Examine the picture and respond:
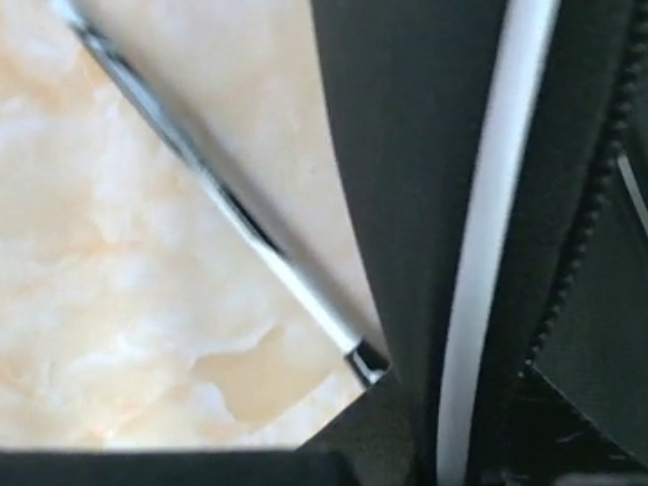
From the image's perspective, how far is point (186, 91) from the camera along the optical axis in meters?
0.259

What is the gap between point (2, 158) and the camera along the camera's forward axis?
10.15 inches

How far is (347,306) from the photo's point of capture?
0.264 meters

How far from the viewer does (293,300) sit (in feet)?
0.864

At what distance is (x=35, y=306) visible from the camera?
0.853 ft

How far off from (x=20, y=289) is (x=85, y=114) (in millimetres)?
57

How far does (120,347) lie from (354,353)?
74mm

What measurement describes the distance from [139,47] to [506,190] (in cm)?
20.3

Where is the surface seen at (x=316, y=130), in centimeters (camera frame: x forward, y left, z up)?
(26.1, 0.1, 3.7)

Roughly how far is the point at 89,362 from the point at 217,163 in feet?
0.242

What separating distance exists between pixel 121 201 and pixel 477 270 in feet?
0.643

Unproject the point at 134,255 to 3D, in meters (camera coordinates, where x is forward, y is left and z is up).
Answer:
(0.261, 0.058, -0.004)

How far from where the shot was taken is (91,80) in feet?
0.847

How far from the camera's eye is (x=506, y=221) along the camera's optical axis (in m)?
0.079

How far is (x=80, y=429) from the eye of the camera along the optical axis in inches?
10.31

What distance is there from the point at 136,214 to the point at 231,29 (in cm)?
6.6

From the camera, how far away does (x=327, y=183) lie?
262 mm

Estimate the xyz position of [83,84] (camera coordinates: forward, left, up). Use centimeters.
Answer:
(25.8, 7.3, 5.0)
